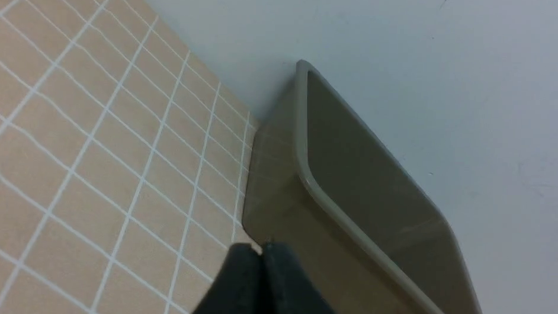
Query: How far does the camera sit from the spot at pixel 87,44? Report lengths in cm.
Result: Approximately 42.1 cm.
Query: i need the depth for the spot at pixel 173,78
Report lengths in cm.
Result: Approximately 50.6 cm.
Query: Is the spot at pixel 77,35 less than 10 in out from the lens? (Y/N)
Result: N.
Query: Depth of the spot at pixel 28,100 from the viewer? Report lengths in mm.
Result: Approximately 333 mm.
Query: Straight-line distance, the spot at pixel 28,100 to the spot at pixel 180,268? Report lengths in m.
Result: Approximately 0.150 m.
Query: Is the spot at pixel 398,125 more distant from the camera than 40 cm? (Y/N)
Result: Y.
